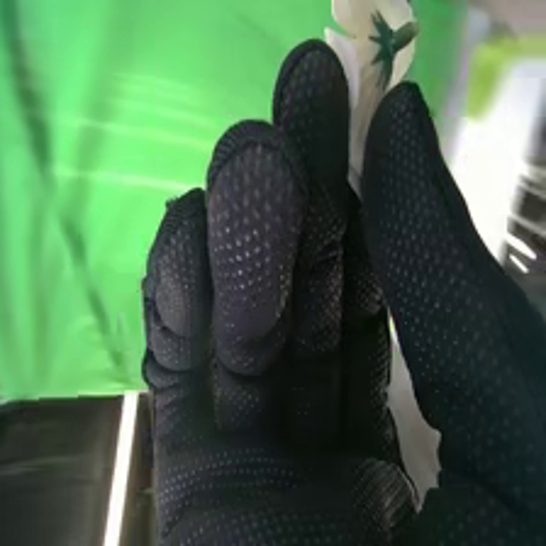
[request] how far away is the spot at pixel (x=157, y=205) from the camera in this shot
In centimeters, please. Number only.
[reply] 106.3
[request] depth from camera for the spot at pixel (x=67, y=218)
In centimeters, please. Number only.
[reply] 101.4
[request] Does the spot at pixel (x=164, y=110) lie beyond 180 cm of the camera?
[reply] no
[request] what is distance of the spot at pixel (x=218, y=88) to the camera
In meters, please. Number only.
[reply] 1.037
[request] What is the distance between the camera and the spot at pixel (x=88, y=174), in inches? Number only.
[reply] 39.0
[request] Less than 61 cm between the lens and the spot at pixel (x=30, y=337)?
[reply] no
